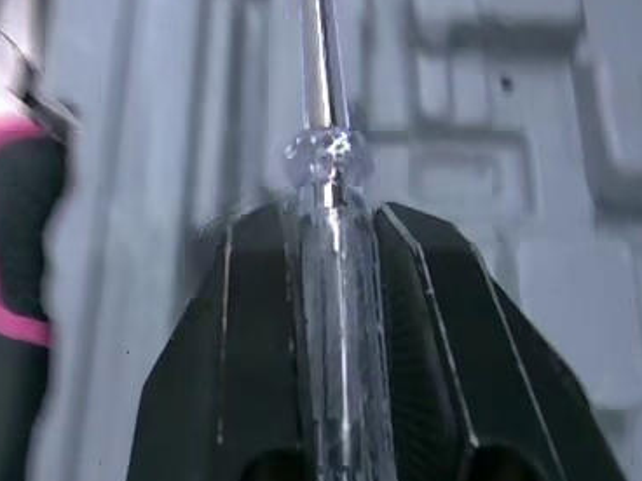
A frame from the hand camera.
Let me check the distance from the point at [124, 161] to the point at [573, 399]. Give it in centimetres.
Straight line: 9.0 centimetres.
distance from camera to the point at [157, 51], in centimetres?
12.7 centimetres or so.
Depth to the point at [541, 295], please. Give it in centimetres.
13.1 centimetres from the camera.
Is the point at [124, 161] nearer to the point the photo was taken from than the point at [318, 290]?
No.
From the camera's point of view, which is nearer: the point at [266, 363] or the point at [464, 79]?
The point at [266, 363] is in front.
